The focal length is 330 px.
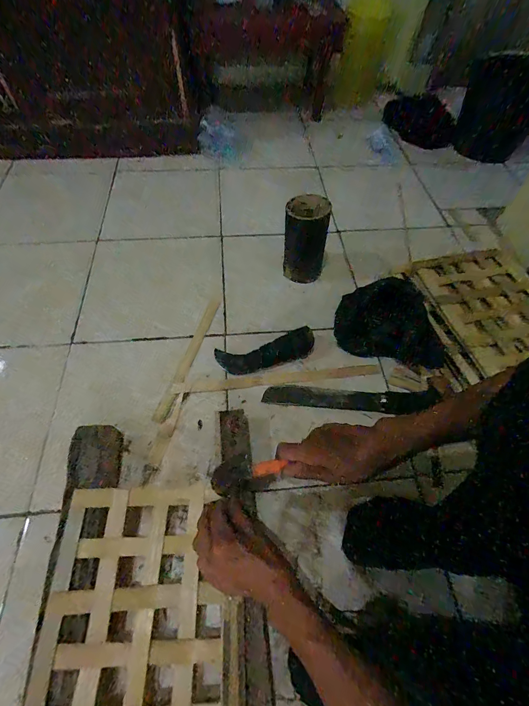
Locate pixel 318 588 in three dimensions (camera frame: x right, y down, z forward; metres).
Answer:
(0.073, 0.317, 0.440)

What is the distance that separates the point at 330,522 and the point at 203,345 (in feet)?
1.226

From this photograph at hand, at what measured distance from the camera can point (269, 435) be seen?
1.810ft

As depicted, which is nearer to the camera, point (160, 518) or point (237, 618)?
point (237, 618)

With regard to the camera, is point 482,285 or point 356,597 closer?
point 356,597

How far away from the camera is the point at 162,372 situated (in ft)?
2.002

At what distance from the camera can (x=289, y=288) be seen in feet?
2.364

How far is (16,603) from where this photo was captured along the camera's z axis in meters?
0.416

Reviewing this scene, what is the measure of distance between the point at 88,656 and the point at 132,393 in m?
0.347

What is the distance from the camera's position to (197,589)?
39.5cm

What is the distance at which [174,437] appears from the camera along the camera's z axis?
1.789ft

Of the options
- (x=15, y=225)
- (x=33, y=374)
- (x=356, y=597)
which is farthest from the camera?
(x=15, y=225)

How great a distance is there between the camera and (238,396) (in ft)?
1.919

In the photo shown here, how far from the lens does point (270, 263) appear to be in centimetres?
71.8

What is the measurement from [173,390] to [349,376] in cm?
32.3

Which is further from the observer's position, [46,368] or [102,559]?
[46,368]

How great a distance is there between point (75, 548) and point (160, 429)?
0.629 feet

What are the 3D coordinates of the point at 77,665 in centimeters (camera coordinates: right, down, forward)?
(-20.3, 34.0, 35.6)

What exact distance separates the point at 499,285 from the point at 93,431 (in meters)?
0.829

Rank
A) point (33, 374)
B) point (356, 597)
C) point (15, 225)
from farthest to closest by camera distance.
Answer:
point (15, 225)
point (33, 374)
point (356, 597)

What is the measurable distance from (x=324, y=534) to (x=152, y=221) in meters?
0.898

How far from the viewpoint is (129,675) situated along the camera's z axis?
1.159 ft

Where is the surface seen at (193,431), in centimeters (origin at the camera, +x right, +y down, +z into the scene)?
(-12.0, 13.3, 55.4)
